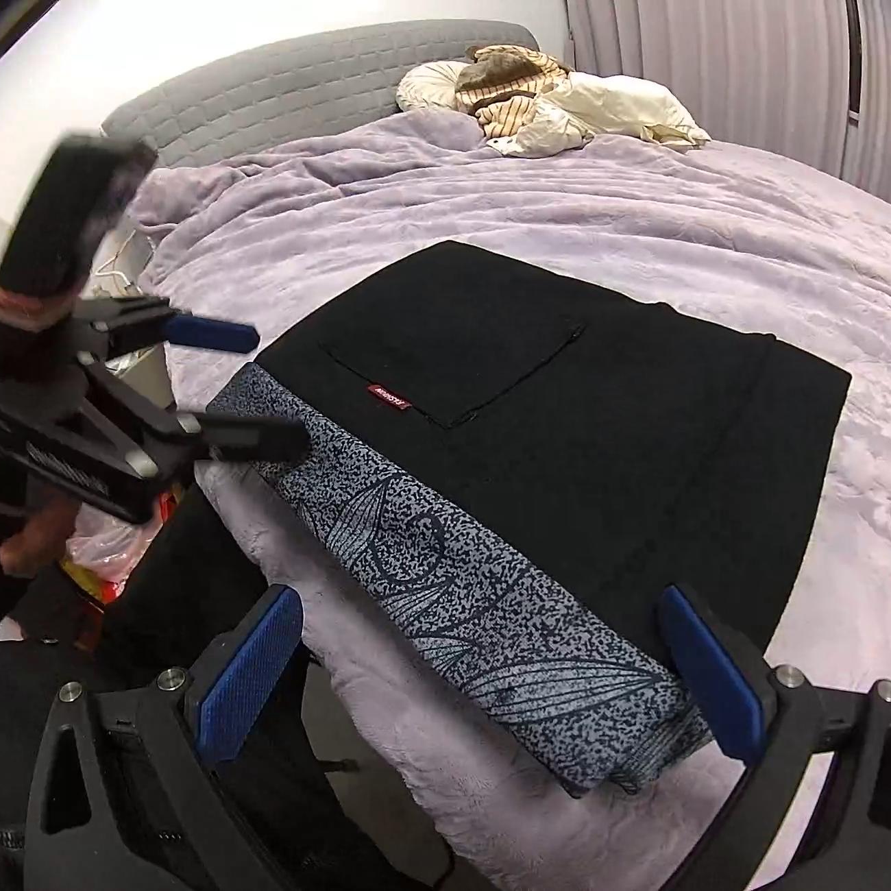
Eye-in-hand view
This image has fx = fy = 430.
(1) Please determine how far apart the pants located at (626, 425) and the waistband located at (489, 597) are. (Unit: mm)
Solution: about 81 mm
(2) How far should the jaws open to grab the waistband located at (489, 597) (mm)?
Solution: about 43 mm
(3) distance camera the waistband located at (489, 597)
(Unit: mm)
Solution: about 123 mm
